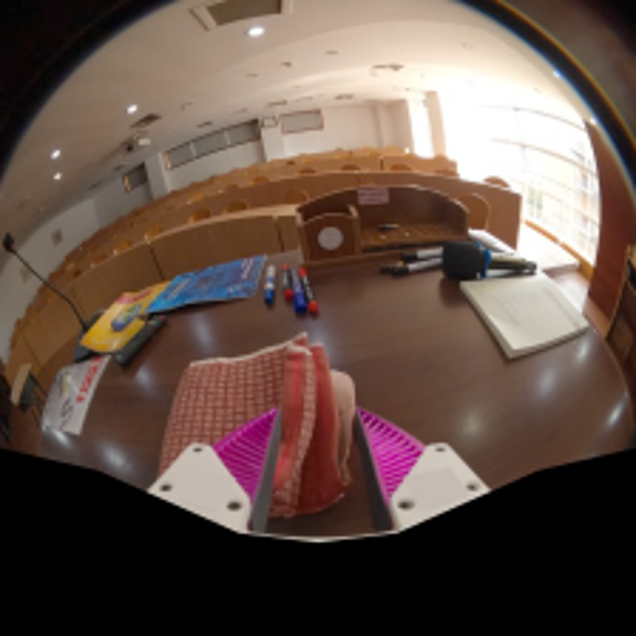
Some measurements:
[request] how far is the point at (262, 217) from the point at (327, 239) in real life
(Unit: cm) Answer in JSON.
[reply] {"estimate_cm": 147.5}
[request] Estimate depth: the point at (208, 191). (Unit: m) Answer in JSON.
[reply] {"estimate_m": 3.890}
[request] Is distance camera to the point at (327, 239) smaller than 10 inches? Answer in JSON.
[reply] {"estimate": false}
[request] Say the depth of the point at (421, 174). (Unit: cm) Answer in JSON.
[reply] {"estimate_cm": 203.5}
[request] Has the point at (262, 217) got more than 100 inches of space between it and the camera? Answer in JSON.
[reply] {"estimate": false}
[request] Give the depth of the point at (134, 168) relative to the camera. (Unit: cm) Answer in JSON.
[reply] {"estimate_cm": 506.8}
